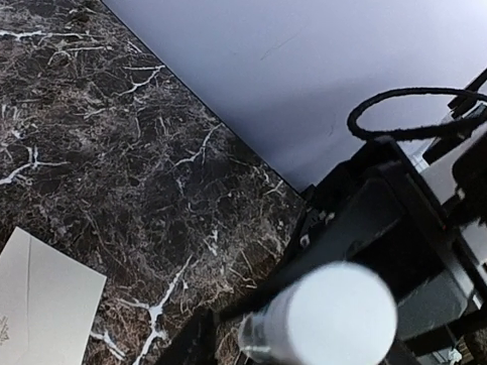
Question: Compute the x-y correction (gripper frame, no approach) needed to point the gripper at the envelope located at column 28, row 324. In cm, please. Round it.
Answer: 22 cm to the left / 15 cm down

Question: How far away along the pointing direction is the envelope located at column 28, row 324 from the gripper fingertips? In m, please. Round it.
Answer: around 0.07 m

